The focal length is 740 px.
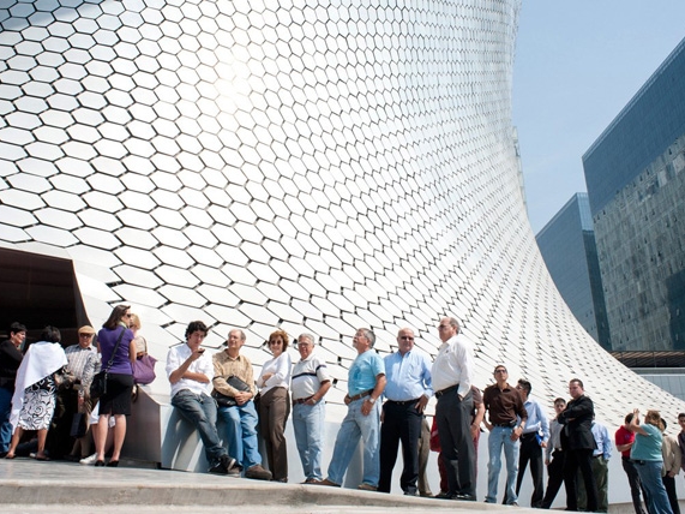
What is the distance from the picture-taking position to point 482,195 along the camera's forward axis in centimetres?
1252

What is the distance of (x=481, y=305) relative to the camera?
987cm

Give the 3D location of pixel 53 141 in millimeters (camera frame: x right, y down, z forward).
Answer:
(-2744, -1098, 6998)

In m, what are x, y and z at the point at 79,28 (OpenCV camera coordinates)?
(-2.81, -2.44, 7.88)

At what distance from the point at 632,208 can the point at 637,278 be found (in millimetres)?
5840

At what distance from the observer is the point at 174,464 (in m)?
4.49

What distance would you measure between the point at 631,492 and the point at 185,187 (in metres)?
4.99

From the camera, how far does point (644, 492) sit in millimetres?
5854

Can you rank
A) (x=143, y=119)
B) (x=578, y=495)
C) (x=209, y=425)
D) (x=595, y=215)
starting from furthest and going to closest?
1. (x=595, y=215)
2. (x=143, y=119)
3. (x=578, y=495)
4. (x=209, y=425)

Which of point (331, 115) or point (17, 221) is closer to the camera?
point (17, 221)

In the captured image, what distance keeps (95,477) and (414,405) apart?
2048 mm

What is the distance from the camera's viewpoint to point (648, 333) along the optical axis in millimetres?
59334

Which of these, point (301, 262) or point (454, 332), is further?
point (301, 262)

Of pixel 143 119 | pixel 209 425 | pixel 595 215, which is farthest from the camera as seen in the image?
pixel 595 215

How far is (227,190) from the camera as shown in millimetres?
7556

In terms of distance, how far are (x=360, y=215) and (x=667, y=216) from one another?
53.8m

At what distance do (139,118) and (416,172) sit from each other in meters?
4.17

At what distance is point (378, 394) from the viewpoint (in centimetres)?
458

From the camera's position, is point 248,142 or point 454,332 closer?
point 454,332

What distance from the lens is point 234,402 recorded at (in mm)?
4789

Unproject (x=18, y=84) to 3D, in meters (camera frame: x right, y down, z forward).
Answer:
(-3.21, -1.71, 7.31)

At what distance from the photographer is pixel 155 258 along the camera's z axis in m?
6.61

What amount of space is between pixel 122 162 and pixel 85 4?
222 centimetres
